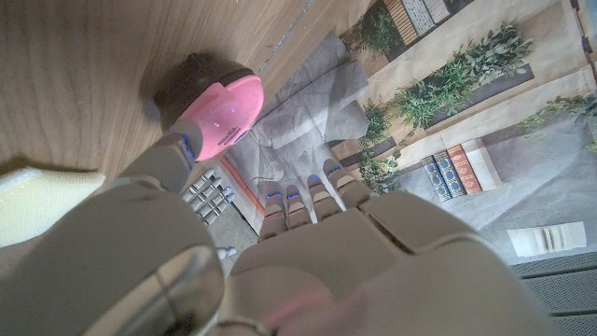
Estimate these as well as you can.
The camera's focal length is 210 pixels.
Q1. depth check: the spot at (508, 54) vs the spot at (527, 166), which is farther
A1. The spot at (527, 166), by depth.

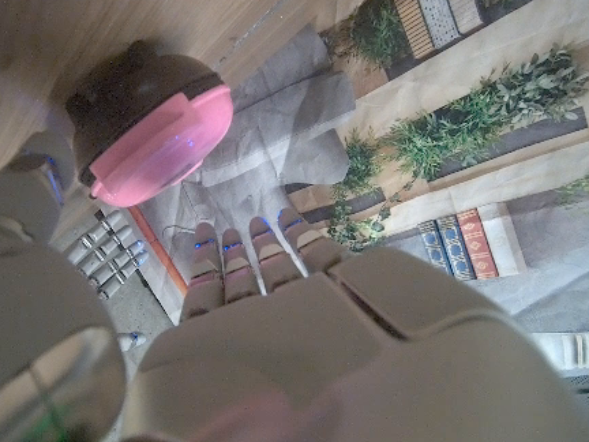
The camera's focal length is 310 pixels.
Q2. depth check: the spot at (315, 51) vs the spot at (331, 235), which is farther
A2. The spot at (331, 235), by depth.

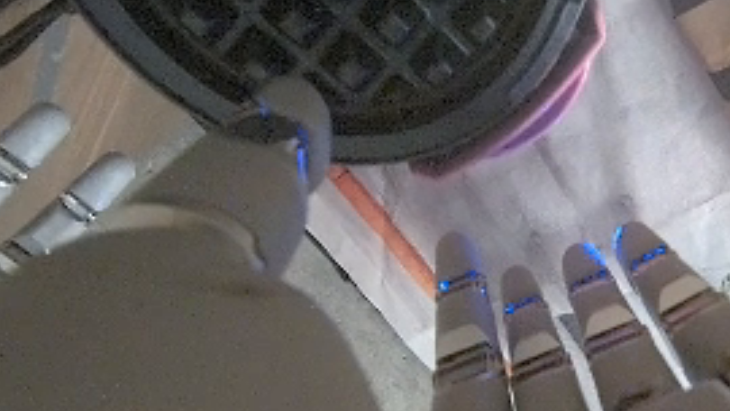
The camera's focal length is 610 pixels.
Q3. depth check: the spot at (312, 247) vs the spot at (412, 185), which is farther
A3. The spot at (312, 247), by depth.

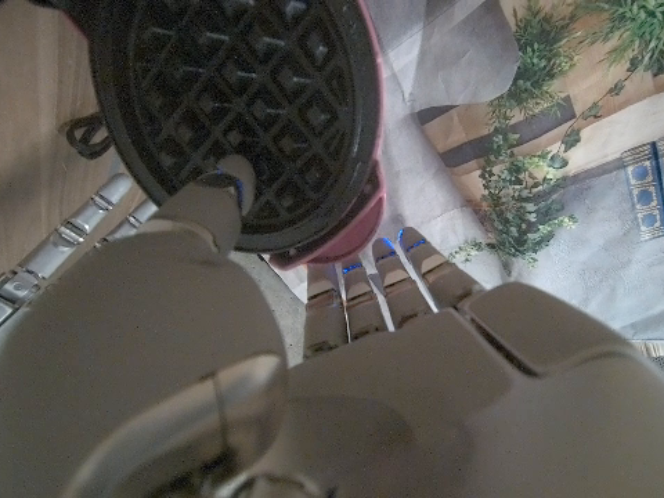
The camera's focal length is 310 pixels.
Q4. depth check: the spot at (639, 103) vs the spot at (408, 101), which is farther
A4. The spot at (408, 101), by depth.

